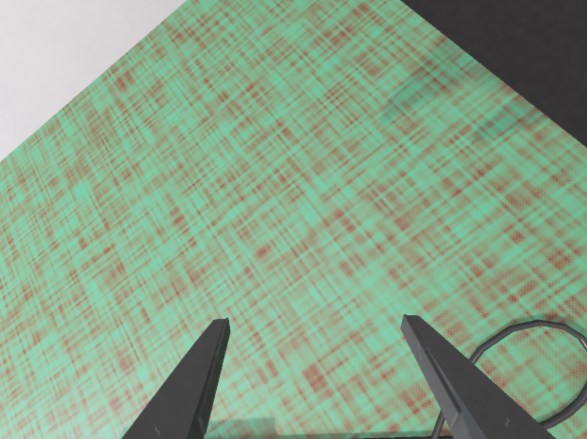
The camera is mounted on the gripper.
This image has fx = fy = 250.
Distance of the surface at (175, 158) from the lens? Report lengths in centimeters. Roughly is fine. approximately 23 centimeters
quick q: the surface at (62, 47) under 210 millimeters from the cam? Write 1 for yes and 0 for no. 0
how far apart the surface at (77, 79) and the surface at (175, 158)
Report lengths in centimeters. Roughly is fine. approximately 30 centimeters
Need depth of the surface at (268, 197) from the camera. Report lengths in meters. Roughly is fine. approximately 0.21 meters
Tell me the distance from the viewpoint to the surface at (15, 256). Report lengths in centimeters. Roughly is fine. approximately 25 centimeters
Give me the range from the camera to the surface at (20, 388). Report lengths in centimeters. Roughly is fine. approximately 22 centimeters
